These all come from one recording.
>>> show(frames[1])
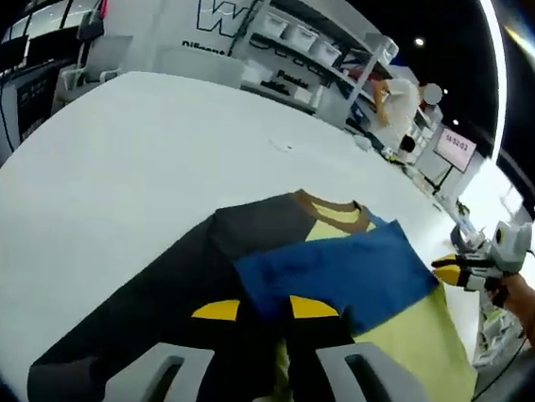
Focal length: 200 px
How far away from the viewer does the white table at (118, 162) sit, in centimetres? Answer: 17.1cm
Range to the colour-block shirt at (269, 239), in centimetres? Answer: 17.7cm
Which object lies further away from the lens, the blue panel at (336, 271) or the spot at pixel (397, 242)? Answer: the spot at pixel (397, 242)
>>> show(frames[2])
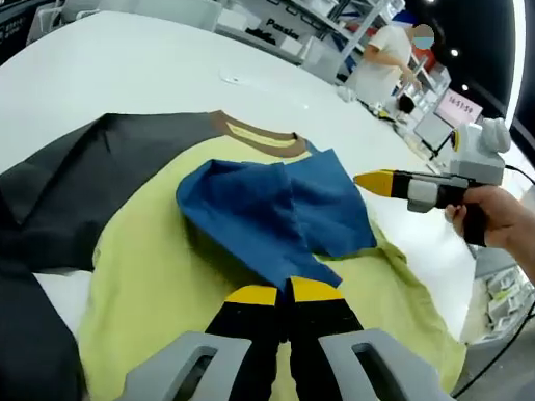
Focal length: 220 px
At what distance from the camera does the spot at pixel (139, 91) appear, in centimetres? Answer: 21.9cm
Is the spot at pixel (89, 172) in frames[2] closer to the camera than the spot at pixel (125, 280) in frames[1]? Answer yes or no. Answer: no
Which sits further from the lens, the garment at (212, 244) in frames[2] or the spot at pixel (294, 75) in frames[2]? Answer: the spot at pixel (294, 75) in frames[2]
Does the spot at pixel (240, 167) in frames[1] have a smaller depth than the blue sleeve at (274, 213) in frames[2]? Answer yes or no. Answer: no
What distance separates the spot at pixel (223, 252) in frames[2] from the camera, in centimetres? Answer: 14.7cm
